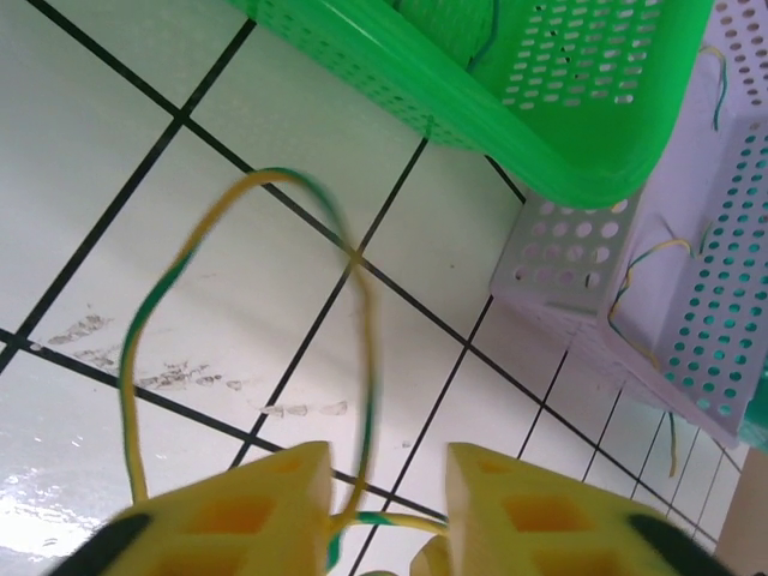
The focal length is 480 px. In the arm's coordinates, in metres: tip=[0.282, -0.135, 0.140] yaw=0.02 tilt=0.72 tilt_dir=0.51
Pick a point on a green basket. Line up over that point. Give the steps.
Green basket: at (528, 144)
Going straight down, the gripper lands at: (193, 336)
Gap right in the picture ≈ 0.083 m
Gap up in the picture ≈ 0.072 m
Picture right, in the arm's axes = (cos(yaw), sin(yaw)) = (cos(0.02), sin(0.02)) = (1.000, 0.020)
Picture up, in the arm's axes = (-sin(yaw), cos(yaw)) = (-0.020, 1.000)
Move = gap right * picture right + gap up * picture up = 0.083 * (1.000, 0.020) + 0.072 * (-0.020, 1.000) = (0.082, 0.074) m
Goal = tip + move = (0.282, -0.135) + (0.082, 0.074) = (0.364, -0.061) m
Distance to move = sqrt(0.082^2 + 0.074^2) = 0.110 m
Lined up before the move (within 0.02 m)? 0.110 >= 0.02, so no
